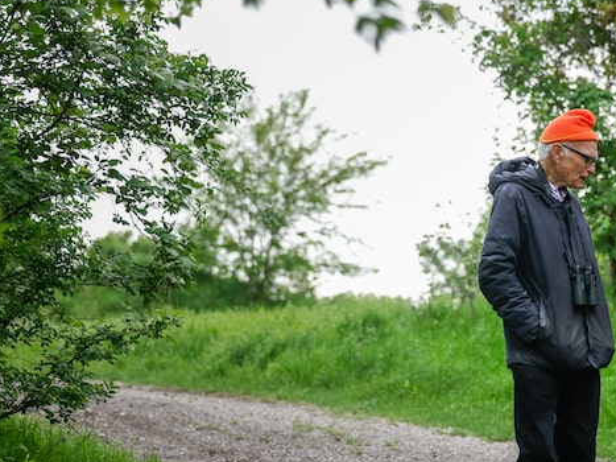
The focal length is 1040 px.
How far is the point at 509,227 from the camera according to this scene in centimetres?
514

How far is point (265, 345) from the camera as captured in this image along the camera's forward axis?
1717cm

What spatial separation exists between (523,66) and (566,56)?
0.86 meters

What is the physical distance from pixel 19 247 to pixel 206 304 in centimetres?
2799

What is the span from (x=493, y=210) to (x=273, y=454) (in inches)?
189

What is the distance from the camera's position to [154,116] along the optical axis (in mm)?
6322

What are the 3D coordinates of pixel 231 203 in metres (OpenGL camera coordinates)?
(-2.32, 0.81, -31.91)

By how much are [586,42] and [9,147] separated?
12834 mm

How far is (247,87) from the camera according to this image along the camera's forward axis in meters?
6.69

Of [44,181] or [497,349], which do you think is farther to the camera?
[497,349]

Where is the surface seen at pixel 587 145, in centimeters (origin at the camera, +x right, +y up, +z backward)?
(144, 44, -527)

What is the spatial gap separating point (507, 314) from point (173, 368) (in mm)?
13361

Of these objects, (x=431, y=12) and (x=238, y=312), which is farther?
(x=238, y=312)

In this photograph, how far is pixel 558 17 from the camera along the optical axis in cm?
1656

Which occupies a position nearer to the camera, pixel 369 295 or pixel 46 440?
pixel 46 440

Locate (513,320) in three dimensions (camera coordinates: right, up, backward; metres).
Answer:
(1.00, -0.43, -4.99)

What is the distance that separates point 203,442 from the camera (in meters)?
9.96

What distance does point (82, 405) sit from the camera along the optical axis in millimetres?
6339

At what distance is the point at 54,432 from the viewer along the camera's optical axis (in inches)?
326

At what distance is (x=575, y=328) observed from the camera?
16.7ft

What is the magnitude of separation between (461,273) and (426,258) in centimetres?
74

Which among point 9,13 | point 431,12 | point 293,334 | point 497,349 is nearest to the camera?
point 431,12

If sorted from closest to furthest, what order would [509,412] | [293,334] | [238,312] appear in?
[509,412] → [293,334] → [238,312]
